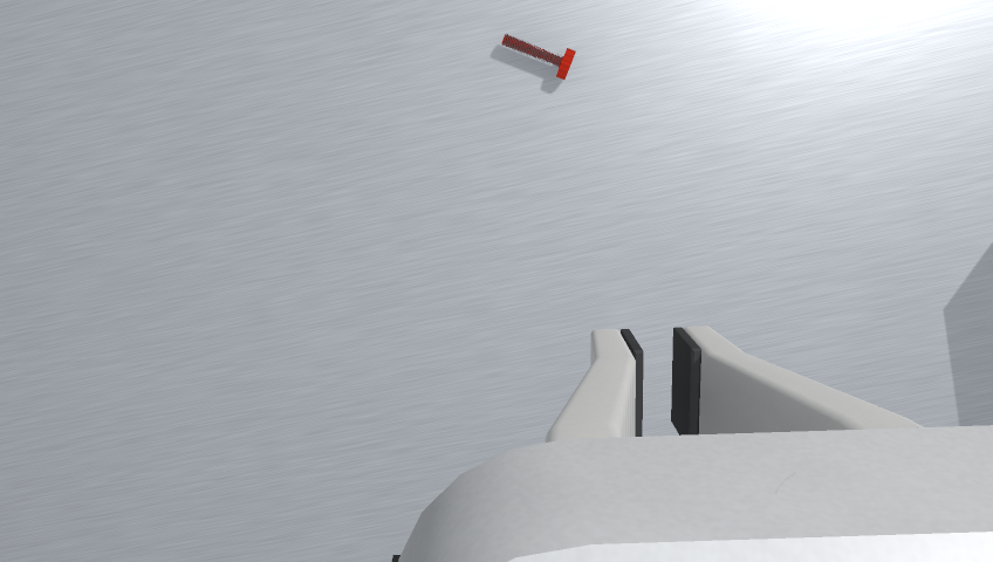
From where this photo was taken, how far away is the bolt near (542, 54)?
About 34.6 centimeters.
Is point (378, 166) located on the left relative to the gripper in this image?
Yes.
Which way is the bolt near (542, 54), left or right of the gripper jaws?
Left.
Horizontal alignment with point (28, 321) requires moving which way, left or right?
Left.
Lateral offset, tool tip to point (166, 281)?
Left: 20.8 centimeters.
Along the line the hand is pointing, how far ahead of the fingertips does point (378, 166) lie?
About 21.2 centimeters.
